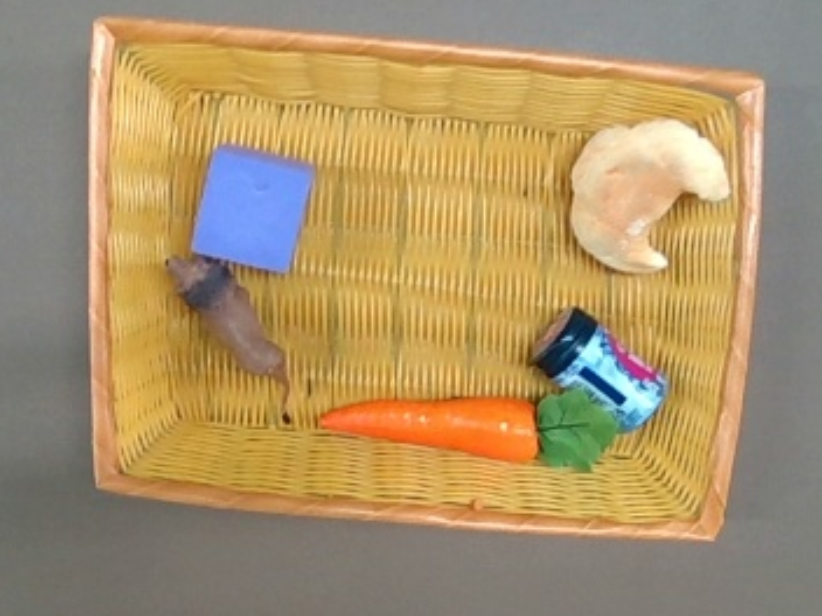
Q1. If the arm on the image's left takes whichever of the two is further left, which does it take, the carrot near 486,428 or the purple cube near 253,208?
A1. the purple cube

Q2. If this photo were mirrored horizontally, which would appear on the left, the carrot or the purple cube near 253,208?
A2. the carrot

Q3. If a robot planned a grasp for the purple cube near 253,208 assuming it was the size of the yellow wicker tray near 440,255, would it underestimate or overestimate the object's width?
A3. overestimate

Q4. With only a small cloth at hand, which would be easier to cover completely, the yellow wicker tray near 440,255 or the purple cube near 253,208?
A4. the purple cube

